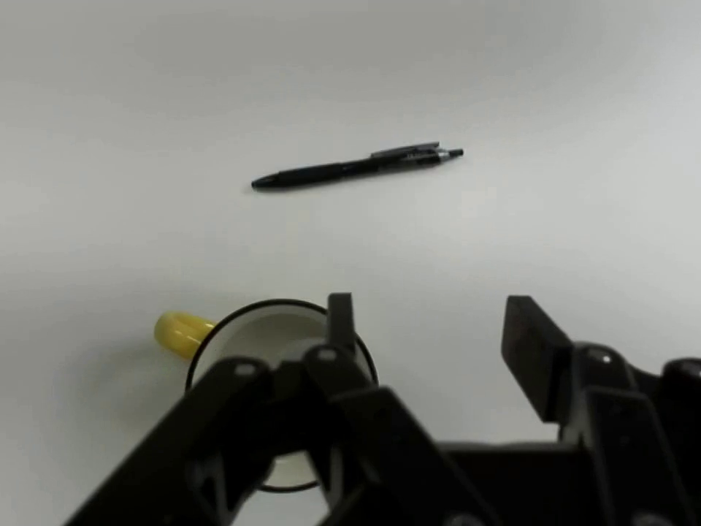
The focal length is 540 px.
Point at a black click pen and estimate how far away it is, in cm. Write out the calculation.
Location: (347, 172)
Edge pixels: (251, 183), (462, 149)
Size in pixels = √((462 − 251)² + (183 − 149)²) = 214 px
Actual size ≈ 14.0 cm
Distance from the camera = focal length × actual size / size in pixels = 540 × 14.0 / 214 = 35.3 cm
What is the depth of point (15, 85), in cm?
34.5
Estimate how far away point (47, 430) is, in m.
0.34
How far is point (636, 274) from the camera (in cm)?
35.9
